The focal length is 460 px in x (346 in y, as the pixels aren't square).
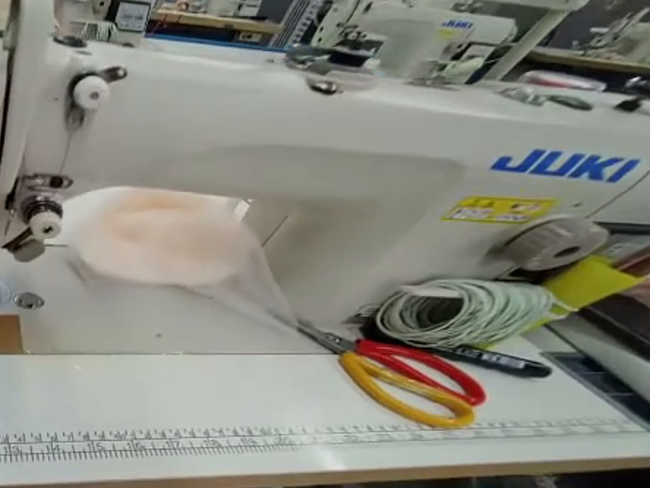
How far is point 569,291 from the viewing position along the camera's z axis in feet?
1.676

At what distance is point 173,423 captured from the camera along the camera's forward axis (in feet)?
0.934

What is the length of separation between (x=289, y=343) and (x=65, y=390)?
0.679 ft

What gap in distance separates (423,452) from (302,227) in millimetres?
228

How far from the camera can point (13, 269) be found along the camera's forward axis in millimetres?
349

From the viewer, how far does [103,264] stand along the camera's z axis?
403mm

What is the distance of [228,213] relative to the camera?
1.744ft

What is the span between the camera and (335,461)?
330mm

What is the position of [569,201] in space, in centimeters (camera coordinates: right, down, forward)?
(12.9, -2.6, 44.9)

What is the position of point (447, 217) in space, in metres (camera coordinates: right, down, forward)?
(0.068, -0.019, 0.414)

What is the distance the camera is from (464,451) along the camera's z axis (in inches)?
16.03

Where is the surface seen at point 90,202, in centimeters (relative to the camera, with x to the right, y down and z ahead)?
(-19.0, -7.0, 44.4)

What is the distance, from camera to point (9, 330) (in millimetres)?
284

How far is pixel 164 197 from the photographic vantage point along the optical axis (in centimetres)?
49.5
